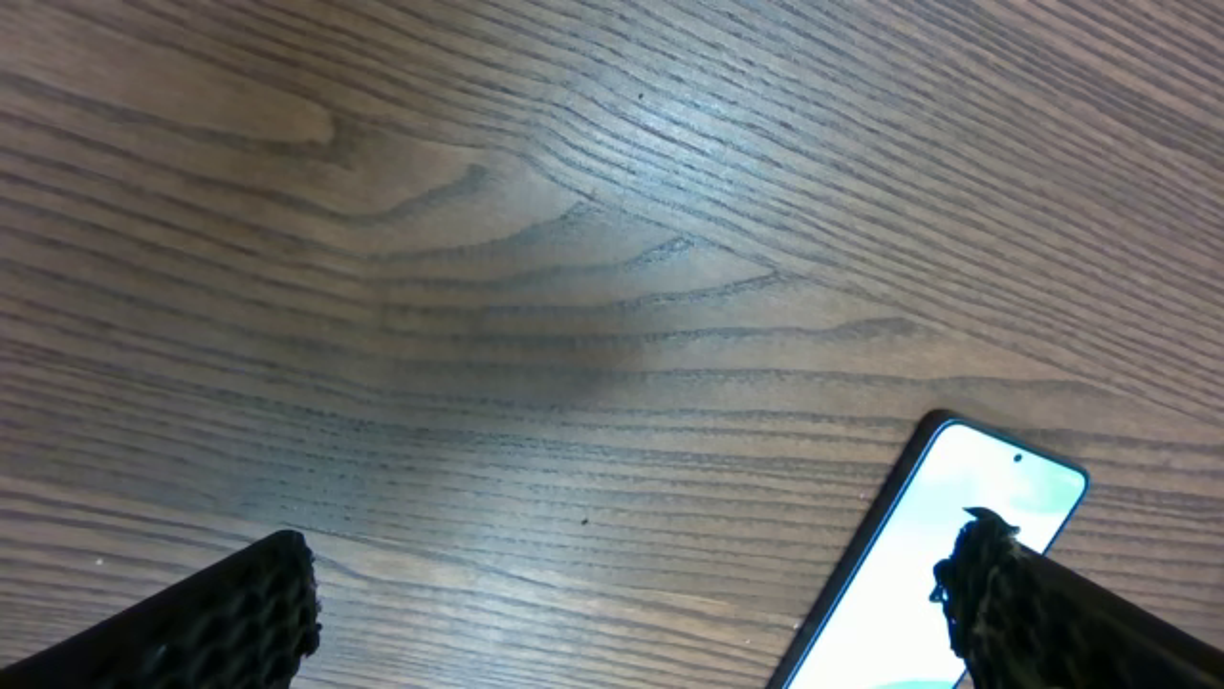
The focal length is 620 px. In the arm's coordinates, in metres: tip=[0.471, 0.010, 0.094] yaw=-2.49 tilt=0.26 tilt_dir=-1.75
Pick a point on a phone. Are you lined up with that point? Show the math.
Phone: pixel (869, 644)
Going straight down, the gripper lands at: (549, 363)
Offset right in the picture ≈ 0.122 m
Offset up in the picture ≈ -0.119 m
Picture right, in the arm's axes = (cos(yaw), sin(yaw)) = (cos(-2.49), sin(-2.49)) = (-0.795, -0.606)
Picture up, in the arm's axes = (-sin(yaw), cos(yaw)) = (0.606, -0.795)
Move = offset right * picture right + offset up * picture up = 0.122 * (-0.795, -0.606) + (-0.119) * (0.606, -0.795) = (-0.169, 0.021) m
New position = tip + move = (0.471, 0.010) + (-0.169, 0.021) = (0.302, 0.031) m
Length of the move = sqrt((-0.169)^2 + 0.021^2) = 0.170 m
Lined up (within 0.02 m)? 0.170 >= 0.02, so no
